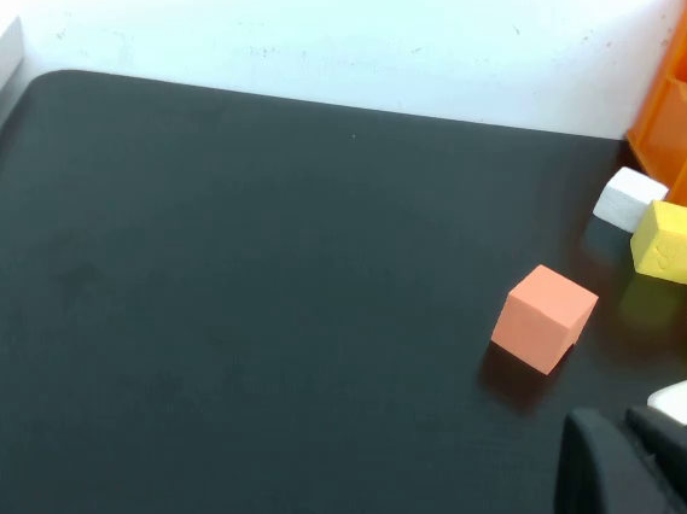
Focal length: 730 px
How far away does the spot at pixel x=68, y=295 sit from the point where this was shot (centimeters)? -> 38.9
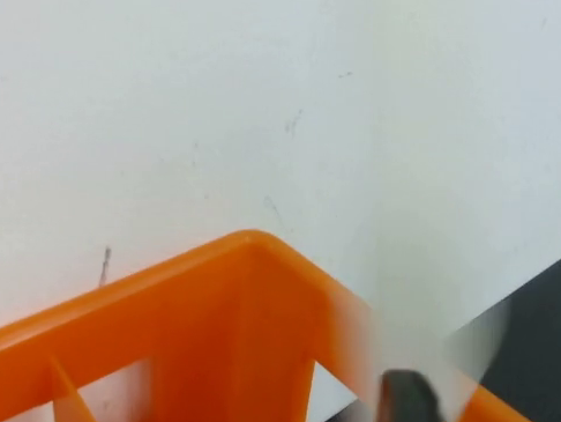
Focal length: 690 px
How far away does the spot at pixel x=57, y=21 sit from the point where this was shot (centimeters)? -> 14.3
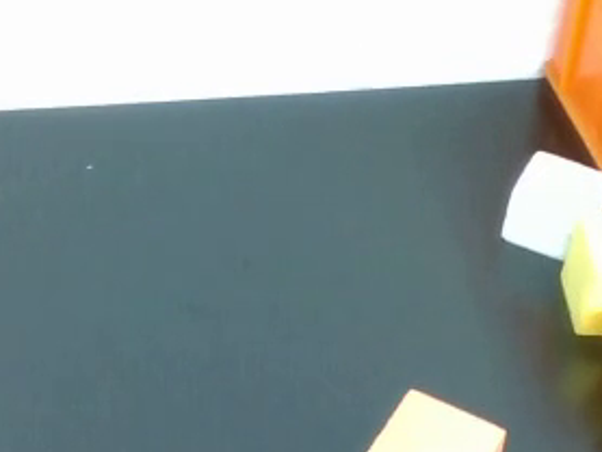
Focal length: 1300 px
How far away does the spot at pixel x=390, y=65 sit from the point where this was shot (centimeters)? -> 65.0
